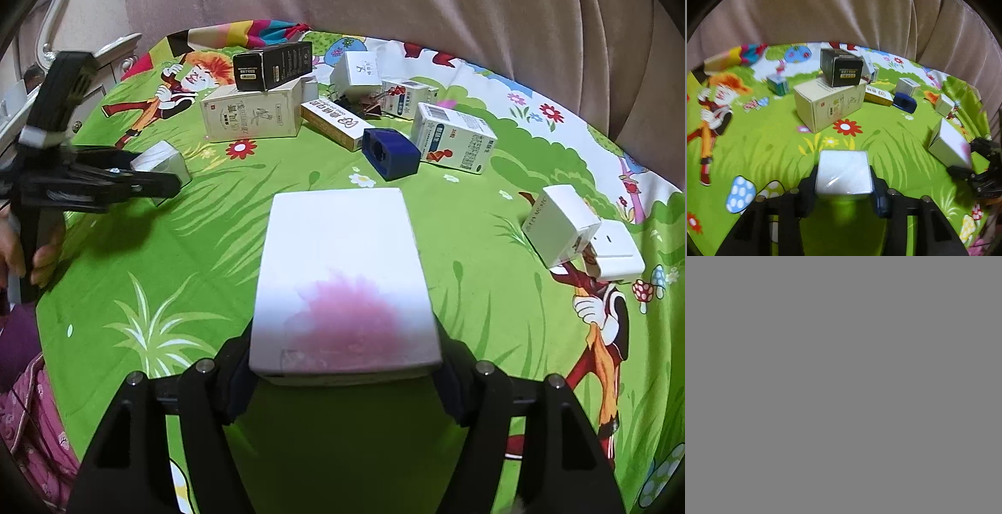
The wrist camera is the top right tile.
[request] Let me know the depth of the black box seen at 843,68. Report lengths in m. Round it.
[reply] Roughly 0.13 m
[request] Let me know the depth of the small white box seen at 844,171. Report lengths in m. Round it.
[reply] Roughly 0.10 m
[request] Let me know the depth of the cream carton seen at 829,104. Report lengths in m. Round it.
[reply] Roughly 0.14 m
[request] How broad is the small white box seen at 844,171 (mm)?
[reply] Roughly 44 mm
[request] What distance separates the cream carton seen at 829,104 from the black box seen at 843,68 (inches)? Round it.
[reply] Roughly 2 in
